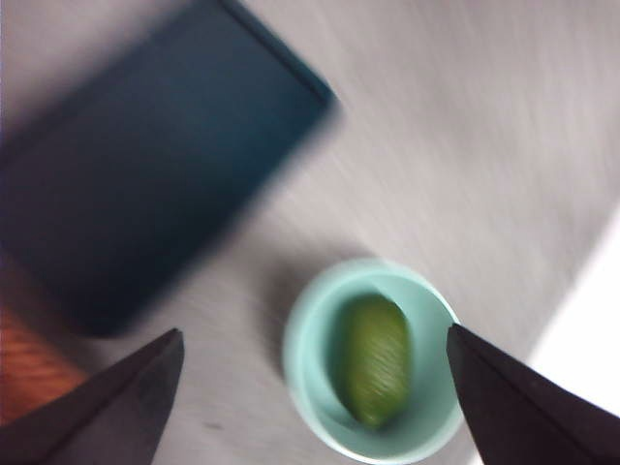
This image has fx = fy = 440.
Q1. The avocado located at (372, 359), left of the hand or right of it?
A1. Right.

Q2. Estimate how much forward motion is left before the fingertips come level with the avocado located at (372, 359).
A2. 0.138 m.

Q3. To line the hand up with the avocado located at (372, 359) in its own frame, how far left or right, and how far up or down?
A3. Right by 0.036 m and down by 0.110 m.

